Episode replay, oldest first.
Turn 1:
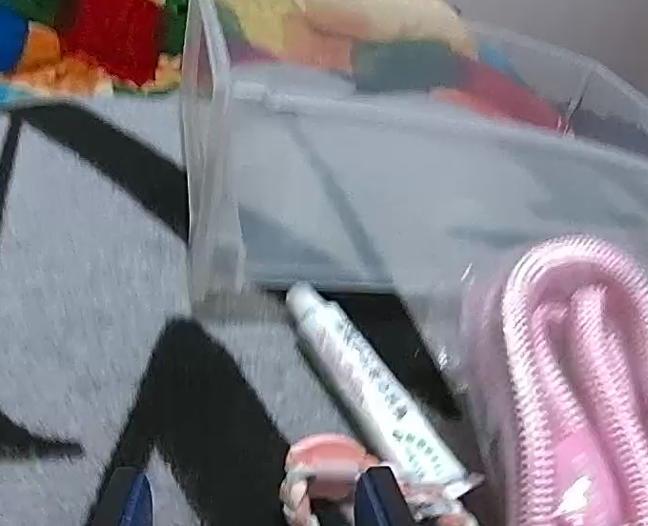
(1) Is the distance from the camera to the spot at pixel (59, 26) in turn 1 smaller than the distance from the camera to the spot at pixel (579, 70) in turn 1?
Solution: no
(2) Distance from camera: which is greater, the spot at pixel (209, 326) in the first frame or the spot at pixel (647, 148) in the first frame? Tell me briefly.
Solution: It's the spot at pixel (647, 148) in the first frame.
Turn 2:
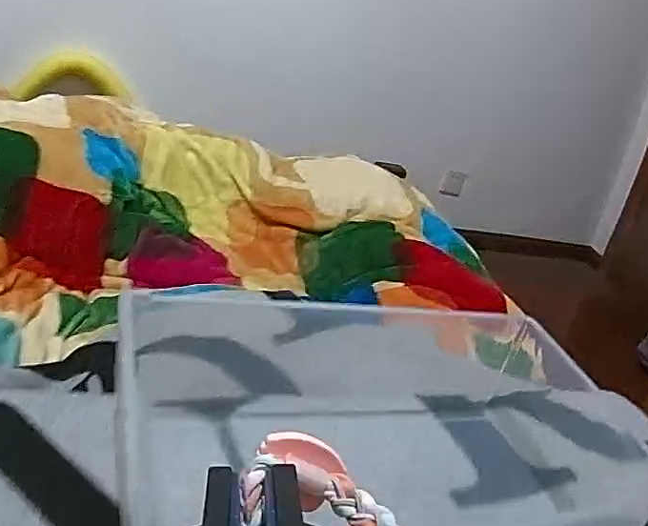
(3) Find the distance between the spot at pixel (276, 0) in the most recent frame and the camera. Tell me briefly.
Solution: The depth is 1581 millimeters.
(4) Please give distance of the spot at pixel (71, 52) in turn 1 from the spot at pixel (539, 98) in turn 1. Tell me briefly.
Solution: It's about 511 millimeters.
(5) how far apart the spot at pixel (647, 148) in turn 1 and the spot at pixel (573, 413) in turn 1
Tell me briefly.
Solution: roughly 229 millimeters
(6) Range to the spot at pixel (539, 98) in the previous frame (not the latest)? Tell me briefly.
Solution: Around 349 millimeters.
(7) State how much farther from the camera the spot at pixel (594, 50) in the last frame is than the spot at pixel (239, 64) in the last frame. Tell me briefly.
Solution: 347 millimeters.
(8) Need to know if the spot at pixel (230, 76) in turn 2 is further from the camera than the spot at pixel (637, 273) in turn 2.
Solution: no
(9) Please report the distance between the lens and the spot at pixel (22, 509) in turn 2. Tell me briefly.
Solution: About 224 millimeters from the camera.
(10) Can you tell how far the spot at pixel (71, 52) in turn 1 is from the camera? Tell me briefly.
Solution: Maybe 602 millimeters.
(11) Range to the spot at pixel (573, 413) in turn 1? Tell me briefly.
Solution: The depth is 140 millimeters.
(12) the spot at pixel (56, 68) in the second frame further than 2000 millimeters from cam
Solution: no
